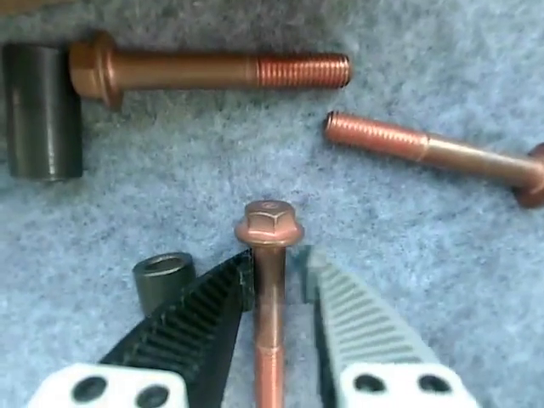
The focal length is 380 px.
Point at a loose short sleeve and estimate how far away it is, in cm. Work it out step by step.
Location: (163, 277)
Endpoints: (138, 290), (195, 270)
Size in the image = sqrt((195 - 138)^2 + (290 - 270)^2) = 60 px
Real size: about 1.7 cm
Distance from the camera = focal length * real size / size in the image = 380 * 1.7 / 60 = 10.8 cm
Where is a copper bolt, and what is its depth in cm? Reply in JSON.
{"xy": [268, 229], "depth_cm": 10.1}
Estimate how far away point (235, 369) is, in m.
0.130
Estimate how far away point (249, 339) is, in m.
0.127
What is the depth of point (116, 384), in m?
0.070
